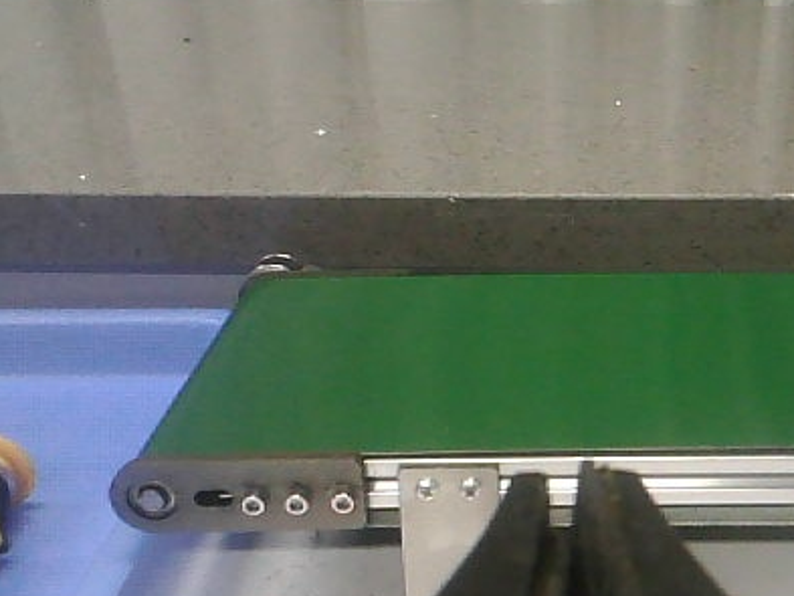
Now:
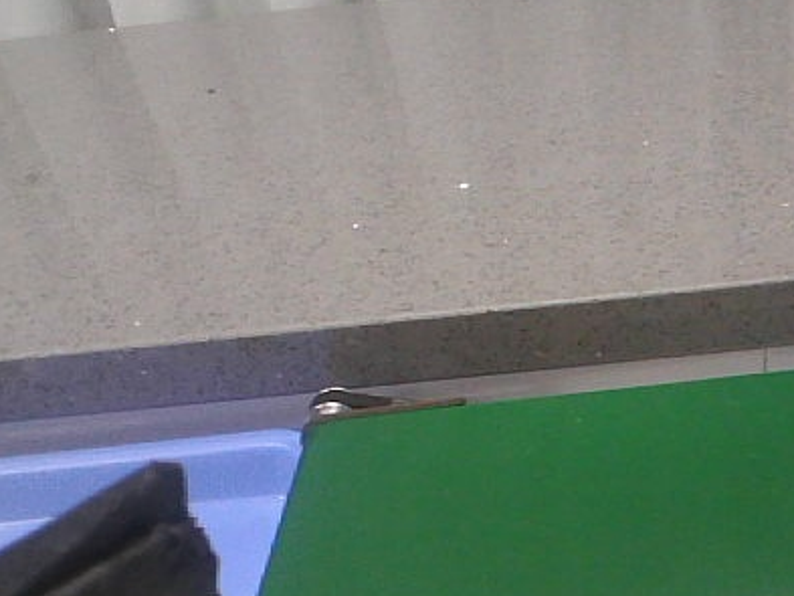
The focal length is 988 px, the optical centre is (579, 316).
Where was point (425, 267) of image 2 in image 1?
[387, 163]
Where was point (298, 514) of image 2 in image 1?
[227, 340]
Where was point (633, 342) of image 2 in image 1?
[591, 248]
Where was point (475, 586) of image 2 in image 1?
[410, 402]
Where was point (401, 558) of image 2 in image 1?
[333, 377]
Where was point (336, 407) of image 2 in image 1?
[279, 268]
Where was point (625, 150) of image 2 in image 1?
[597, 106]
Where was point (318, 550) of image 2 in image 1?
[245, 367]
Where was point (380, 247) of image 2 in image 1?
[344, 147]
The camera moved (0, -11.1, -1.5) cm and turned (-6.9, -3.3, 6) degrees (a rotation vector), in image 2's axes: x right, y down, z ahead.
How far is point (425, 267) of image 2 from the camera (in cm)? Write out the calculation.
In image 1: (387, 163)
Lens distortion: small
Without the rotation = (387, 163) rotated by (6.9, 3.3, -6) degrees = (420, 59)
Shift in y = 59 - 267 = -208 px
Pixels from centre = 59 - 316 = -257 px
Depth = (focal length * move down - pixels from centre * move ahead) / shift = (988 * (-11.1) - (-257) * (-1.5)) / (-208) = (-10966.8 - 385.5) / (-208) = -11352.3 / (-208) = 54.6 cm
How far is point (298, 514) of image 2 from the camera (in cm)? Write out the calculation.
In image 1: (227, 340)
Lens distortion: small
Without the rotation = (227, 340) rotated by (6.9, 3.3, -6) degrees = (287, 255)
Shift in y = 255 - 514 = -259 px
Pixels from centre = 255 - 316 = -61 px
Depth = (focal length * move down - pixels from centre * move ahead) / shift = (988 * (-11.1) - (-61) * (-1.5)) / (-259) = (-10966.8 - 91.5) / (-259) = -11058.3 / (-259) = 42.7 cm
